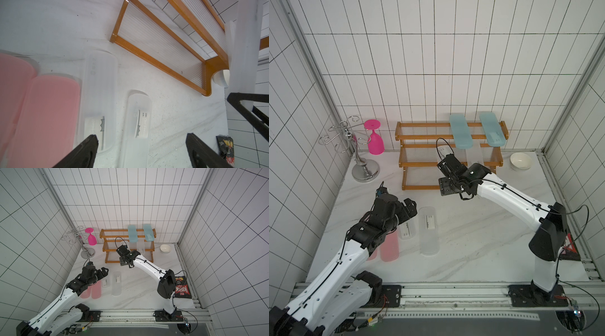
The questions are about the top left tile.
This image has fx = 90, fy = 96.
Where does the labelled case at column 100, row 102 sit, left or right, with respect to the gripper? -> My answer: left.
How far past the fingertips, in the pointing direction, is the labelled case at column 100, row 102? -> 12 centimeters forward.
